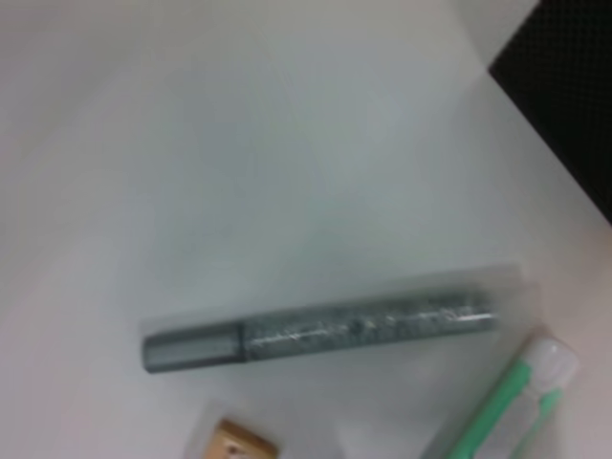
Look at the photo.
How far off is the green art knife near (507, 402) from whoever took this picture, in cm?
18.3 cm.
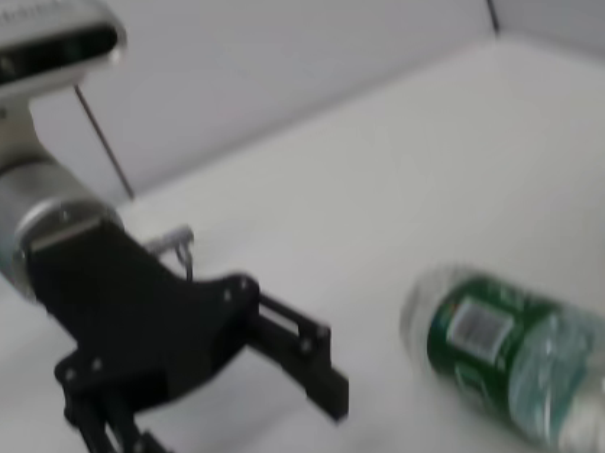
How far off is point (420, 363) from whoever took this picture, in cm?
46.2 cm.
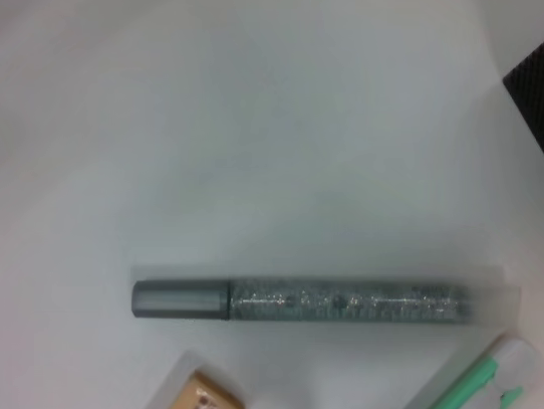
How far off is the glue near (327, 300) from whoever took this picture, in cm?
20.4 cm.
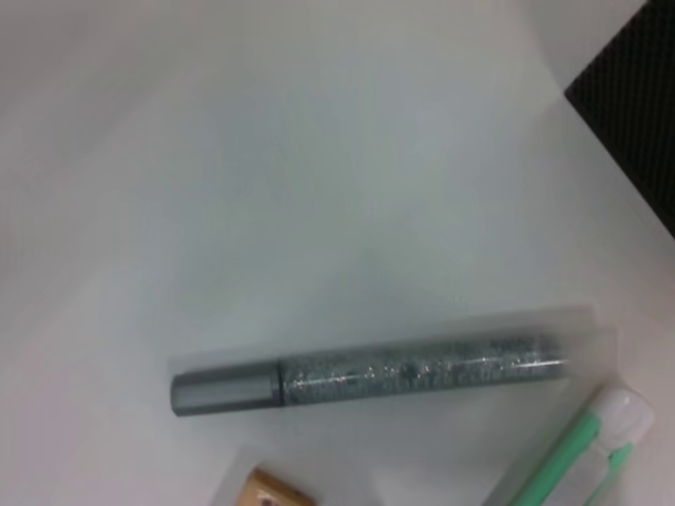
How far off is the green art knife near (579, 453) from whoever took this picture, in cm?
18.2 cm.
